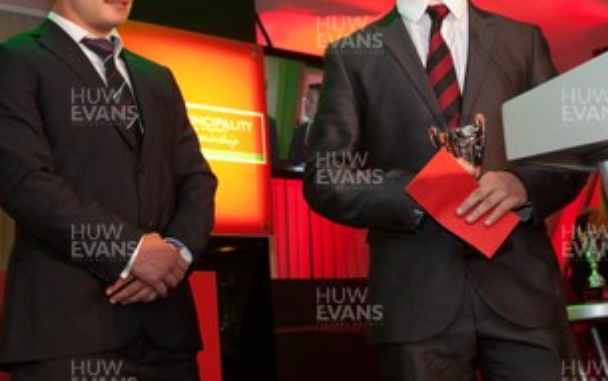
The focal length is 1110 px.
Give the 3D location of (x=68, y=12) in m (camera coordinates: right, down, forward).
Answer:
(-0.45, -0.34, 2.19)

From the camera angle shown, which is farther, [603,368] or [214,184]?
[603,368]

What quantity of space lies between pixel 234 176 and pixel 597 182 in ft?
4.54

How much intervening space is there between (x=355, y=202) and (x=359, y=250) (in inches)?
198

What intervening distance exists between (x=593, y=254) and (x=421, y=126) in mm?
1600

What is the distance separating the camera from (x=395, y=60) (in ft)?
6.14

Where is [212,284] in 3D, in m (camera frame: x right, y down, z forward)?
(-0.22, 0.22, 2.62)

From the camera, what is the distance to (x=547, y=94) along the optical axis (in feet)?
4.00

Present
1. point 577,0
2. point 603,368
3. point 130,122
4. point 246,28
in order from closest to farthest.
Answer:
point 130,122, point 603,368, point 246,28, point 577,0

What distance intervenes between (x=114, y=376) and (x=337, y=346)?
5.41ft

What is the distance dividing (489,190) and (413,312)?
0.73 feet

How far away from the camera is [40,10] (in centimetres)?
614

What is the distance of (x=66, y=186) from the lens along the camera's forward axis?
194 centimetres

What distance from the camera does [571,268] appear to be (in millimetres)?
3338

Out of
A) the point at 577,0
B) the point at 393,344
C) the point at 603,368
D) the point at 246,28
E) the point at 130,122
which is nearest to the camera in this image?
the point at 393,344

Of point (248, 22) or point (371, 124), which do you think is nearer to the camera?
point (371, 124)

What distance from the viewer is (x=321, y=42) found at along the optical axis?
255 inches

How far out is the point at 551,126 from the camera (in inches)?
47.6

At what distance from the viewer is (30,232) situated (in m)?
1.96

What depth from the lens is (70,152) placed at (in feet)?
6.64

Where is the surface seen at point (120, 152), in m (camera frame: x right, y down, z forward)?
(-0.34, -0.07, 2.06)

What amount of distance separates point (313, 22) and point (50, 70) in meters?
4.30

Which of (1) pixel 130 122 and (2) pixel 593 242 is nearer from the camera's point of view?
(1) pixel 130 122
